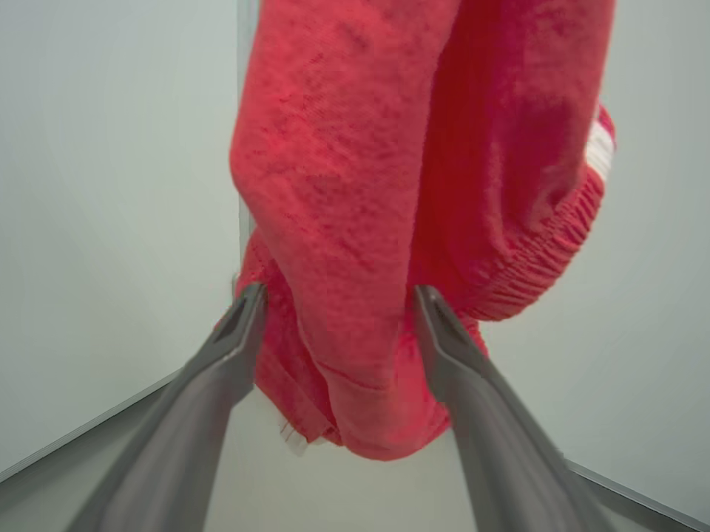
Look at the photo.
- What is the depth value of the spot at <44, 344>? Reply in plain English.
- The spot at <44, 344> has a depth from the camera of 16.4 inches.
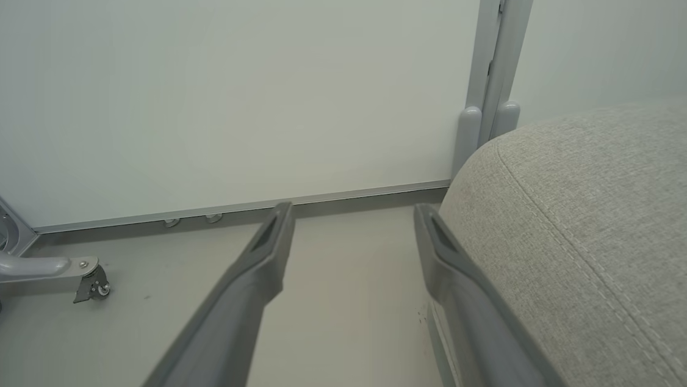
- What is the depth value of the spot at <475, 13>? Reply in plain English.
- The spot at <475, 13> has a depth from the camera of 15.9 inches.
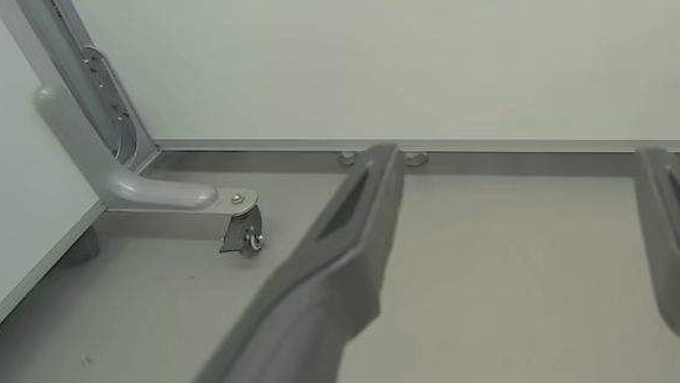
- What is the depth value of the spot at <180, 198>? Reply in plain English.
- The spot at <180, 198> has a depth from the camera of 30.5 inches.
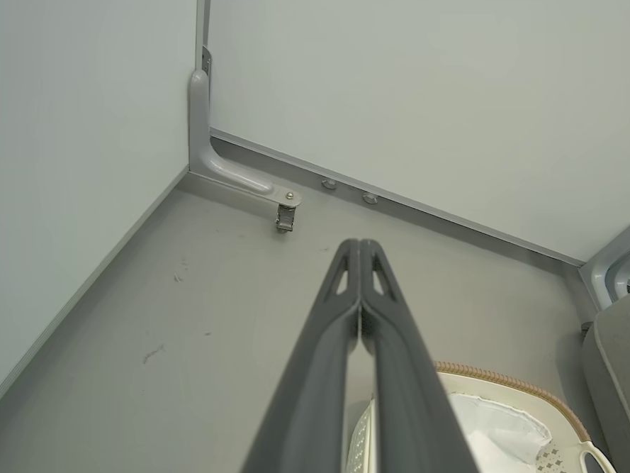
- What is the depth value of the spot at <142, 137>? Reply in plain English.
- The spot at <142, 137> has a depth from the camera of 15.9 inches.
